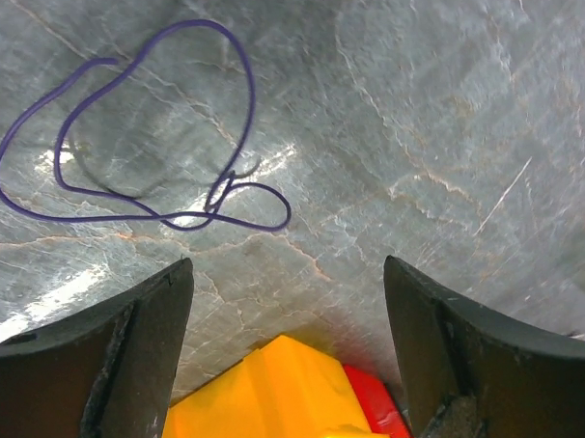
<question>For this image, determine the depth of the point at (348, 180). Measure in cm.</question>
<answer>Approximately 19.5 centimetres</answer>
<question>Identify whichever of the point at (569, 294) and the point at (126, 384) lies farther from the camera.</question>
<answer>The point at (569, 294)</answer>
<question>Say how far the point at (126, 384) is from the point at (293, 19). Measure in cm.</question>
<answer>Approximately 12.3 centimetres</answer>
<question>the camera and the point at (50, 419) more than 4 centimetres apart? Write 1 for yes and 0 for no.</question>
<answer>1</answer>
<question>Depth comparison between the point at (459, 352) and the point at (326, 259): which is farther?</question>
<answer>The point at (326, 259)</answer>
<question>quick q: the point at (293, 19) under 6 centimetres from the cam? Write 1 for yes and 0 for no.</question>
<answer>0</answer>
